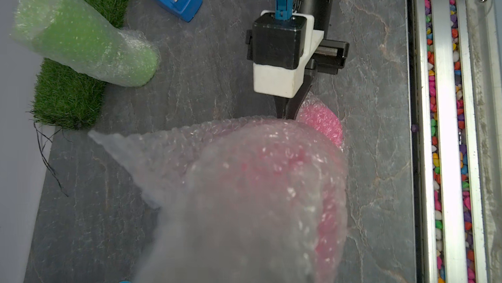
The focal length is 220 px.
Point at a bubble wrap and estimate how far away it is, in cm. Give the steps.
Location: (60, 27)
Edges: (67, 65), (99, 13)
Apparent size = √((99 - 67)² + (65 - 13)²) = 61 px
Physical size ≈ 8.5 cm
Depth = focal length · physical size / apparent size = 220 · 8.5 / 61 = 30.7 cm
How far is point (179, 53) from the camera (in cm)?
42.6
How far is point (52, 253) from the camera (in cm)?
44.2
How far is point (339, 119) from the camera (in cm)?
32.0
